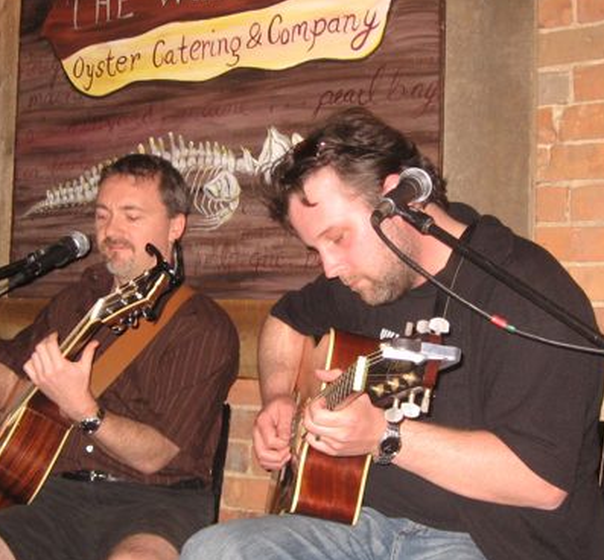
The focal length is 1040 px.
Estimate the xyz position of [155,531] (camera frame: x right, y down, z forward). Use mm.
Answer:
(-336, 579, 2353)

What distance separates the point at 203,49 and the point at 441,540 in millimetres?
1769

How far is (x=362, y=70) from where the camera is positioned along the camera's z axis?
287 centimetres

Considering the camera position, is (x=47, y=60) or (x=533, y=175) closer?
(x=533, y=175)

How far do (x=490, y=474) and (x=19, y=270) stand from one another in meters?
1.26

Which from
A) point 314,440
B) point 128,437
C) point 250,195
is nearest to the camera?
point 314,440

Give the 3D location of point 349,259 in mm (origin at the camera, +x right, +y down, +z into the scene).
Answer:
(96, -41, 2132)

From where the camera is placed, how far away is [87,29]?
343cm

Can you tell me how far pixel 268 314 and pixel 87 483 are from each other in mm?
657

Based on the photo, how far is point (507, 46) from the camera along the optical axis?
263 cm

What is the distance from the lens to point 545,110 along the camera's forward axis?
2.60 meters

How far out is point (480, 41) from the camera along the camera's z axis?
8.76 ft

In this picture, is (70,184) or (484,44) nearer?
(484,44)

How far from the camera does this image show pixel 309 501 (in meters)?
2.05

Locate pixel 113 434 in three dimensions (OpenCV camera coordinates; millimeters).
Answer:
(-448, 366, 2435)

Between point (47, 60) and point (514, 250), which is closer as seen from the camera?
point (514, 250)

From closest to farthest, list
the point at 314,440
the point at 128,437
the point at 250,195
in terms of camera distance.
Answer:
the point at 314,440 < the point at 128,437 < the point at 250,195

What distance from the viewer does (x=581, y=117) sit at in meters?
2.55

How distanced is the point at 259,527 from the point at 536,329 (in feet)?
2.19

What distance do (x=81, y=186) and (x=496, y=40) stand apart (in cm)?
143

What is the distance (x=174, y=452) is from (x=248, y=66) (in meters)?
1.19

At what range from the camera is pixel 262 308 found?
2916 mm

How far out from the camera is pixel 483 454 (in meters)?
1.84
